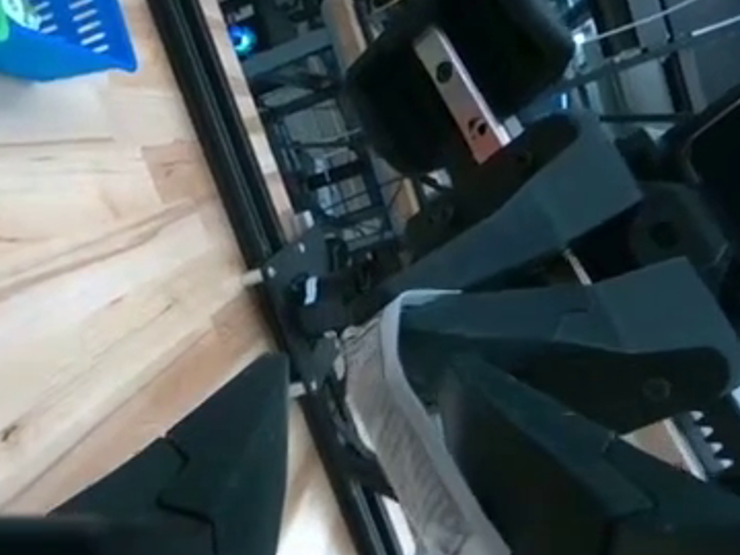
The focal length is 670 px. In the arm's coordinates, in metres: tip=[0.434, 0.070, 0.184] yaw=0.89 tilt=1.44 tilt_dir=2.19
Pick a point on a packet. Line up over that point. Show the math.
Packet: at (428, 471)
Going straight down, the gripper lands at: (370, 387)
Gap right in the picture ≈ 0.006 m
Gap up in the picture ≈ -0.014 m
Picture right, in the arm's axes = (cos(yaw), sin(yaw)) = (cos(0.89), sin(0.89)) = (0.629, 0.777)
Picture up, in the arm's axes = (-sin(yaw), cos(yaw)) = (-0.777, 0.629)
Move = gap right × picture right + gap up × picture up = 0.006 × (0.629, 0.777) + (-0.014) × (-0.777, 0.629) = (0.015, -0.004) m
Goal = tip + move = (0.434, 0.070) + (0.015, -0.004) = (0.449, 0.066) m
Distance to move = √(0.015² + (-0.004)²) = 0.016 m
Lined up before the move (within 0.02 m)? 0.016 < 0.02, so yes
